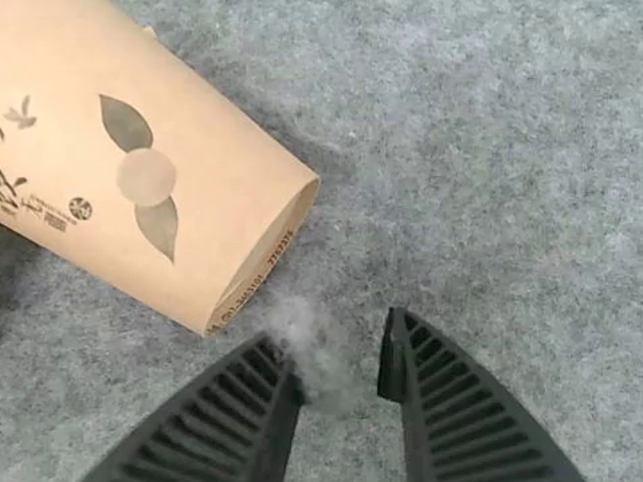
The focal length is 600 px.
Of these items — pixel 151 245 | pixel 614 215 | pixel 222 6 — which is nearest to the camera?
pixel 151 245

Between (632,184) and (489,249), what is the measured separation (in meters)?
0.06

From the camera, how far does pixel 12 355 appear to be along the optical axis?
0.614 feet

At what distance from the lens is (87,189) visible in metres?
0.14

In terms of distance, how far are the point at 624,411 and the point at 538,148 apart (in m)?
0.09

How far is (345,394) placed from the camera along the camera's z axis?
18.2 cm

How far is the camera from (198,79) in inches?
6.27

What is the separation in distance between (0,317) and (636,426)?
7.71 inches

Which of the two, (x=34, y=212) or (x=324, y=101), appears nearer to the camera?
(x=34, y=212)

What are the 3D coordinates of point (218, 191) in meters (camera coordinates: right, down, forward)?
(-0.024, -0.012, 0.143)

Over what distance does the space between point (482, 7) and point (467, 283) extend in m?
0.12

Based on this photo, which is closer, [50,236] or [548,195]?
[50,236]

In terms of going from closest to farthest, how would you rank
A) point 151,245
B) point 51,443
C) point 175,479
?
point 175,479 < point 151,245 < point 51,443

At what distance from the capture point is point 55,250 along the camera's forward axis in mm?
157

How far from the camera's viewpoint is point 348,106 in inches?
8.61

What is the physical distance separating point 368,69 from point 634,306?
0.12 metres

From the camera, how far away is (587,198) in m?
0.21

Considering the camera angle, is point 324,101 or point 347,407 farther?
point 324,101

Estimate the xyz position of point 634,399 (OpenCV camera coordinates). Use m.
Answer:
(0.097, 0.049, 0.183)

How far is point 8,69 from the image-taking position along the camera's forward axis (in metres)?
0.14

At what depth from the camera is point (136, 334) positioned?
189 mm

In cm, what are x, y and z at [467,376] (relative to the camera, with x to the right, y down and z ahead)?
(2.7, 2.5, 10.9)

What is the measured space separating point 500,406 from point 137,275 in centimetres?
9.1
